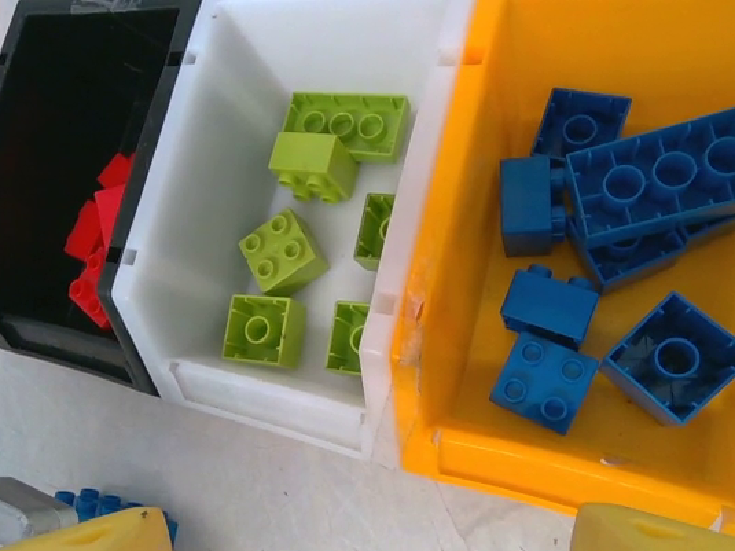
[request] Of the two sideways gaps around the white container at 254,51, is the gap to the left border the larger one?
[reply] No
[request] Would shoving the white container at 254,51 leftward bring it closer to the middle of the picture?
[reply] No
